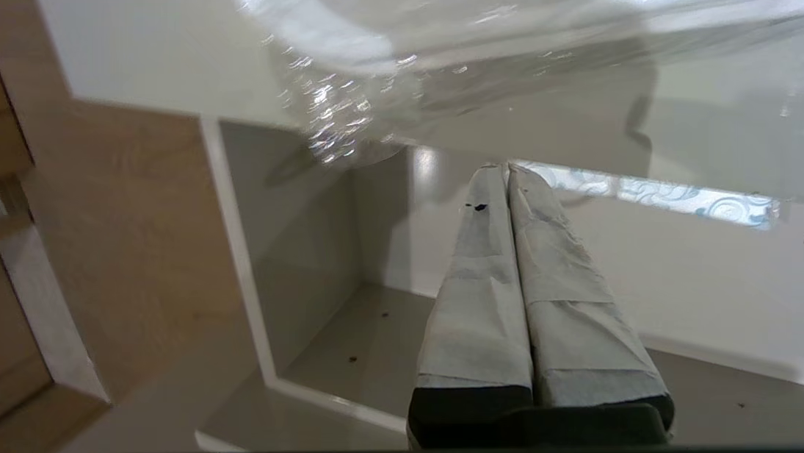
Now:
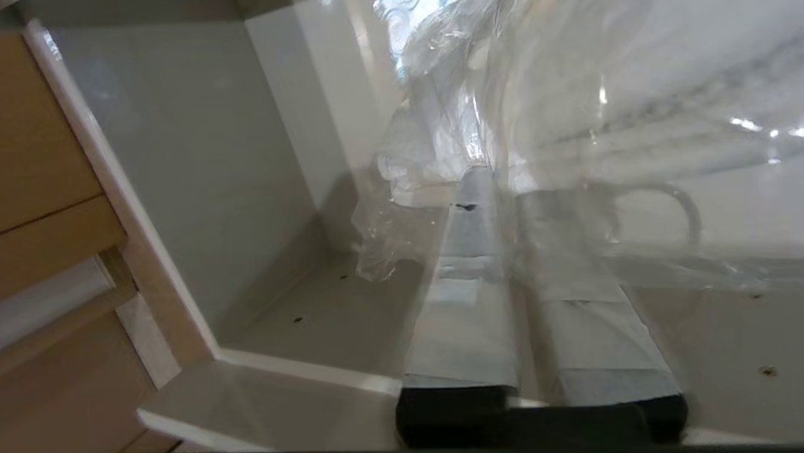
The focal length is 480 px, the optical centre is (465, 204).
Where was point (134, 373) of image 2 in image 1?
[7, 309]
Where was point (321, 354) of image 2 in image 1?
[386, 400]
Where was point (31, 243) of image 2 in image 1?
out of view
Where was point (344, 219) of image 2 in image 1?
[383, 255]
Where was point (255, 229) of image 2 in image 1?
[315, 263]
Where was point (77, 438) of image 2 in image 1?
out of view
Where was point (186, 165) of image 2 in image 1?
[278, 206]
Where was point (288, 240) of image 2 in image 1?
[334, 271]
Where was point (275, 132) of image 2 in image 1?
[341, 168]
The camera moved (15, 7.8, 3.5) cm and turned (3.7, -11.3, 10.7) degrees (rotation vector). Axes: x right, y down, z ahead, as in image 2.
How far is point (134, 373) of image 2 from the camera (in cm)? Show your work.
Same point in image 1: (7, 309)
Lens distortion: small
Without the rotation = (7, 309) rotated by (-3.7, 11.3, -10.7) degrees = (179, 390)
Parallax in x = 179 - 134 = 45 px
Pixels from centre = 179 - 465 = -286 px
Depth = (focal length × move right - pixels from centre × move ahead) / parallax = (480 × 15 - (-286) × 3.5) / 45 = (7200 - (-1001)) / 45 = 8201 / 45 = 182.2 cm
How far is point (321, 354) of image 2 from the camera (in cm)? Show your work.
Same point in image 1: (386, 400)
Lens distortion: small
Without the rotation = (386, 400) rotated by (-3.7, 11.3, -10.7) degrees = (521, 439)
Parallax in x = 521 - 321 = 200 px
Pixels from centre = 521 - 465 = 56 px
Depth = (focal length × move right - pixels from centre × move ahead) / parallax = (480 × 15 - 56 × 3.5) / 200 = (7200 - 196) / 200 = 7004 / 200 = 35.0 cm
